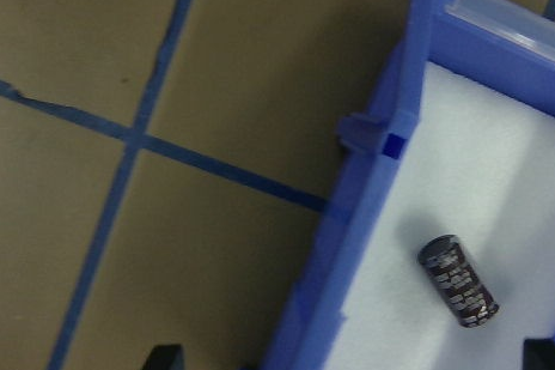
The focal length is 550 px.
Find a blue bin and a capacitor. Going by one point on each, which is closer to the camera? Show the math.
Blue bin: at (382, 175), depth: about 25.7 cm
Capacitor: at (458, 280), depth: about 37.1 cm
Compare the depths: 25.7 < 37.1
Closer: blue bin
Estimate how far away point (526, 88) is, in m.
0.36
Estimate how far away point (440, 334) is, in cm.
39.7
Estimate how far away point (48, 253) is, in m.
0.37
